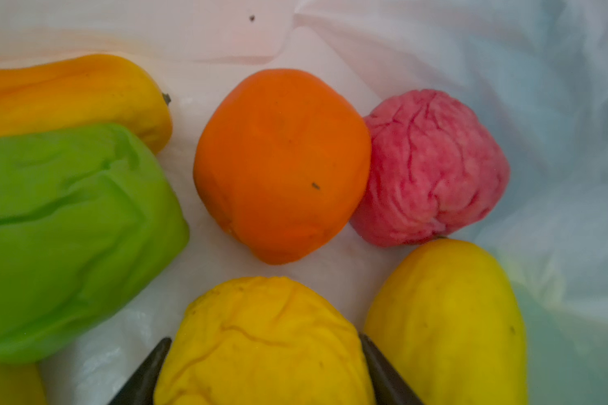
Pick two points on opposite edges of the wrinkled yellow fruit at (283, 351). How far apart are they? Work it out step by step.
Real span ~ 5.1 cm
Edges: (169, 351), (361, 351)
Apparent span = 361 - 169 = 192 px
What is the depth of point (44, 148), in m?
0.085
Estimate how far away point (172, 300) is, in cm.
12.7
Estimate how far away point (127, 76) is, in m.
0.115
